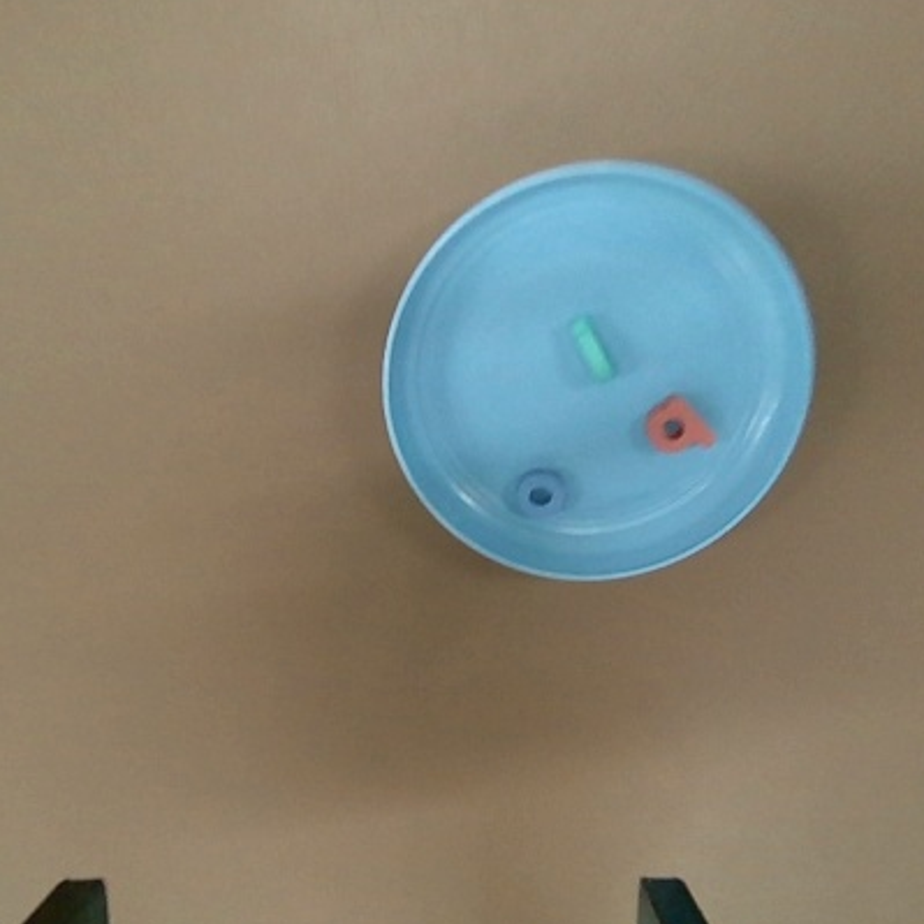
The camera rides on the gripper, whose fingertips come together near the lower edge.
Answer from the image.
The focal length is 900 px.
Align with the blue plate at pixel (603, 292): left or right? right
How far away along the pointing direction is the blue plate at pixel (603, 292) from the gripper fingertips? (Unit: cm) about 26.9 cm
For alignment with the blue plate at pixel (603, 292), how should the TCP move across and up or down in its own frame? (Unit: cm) right by 8.9 cm, up by 16.3 cm
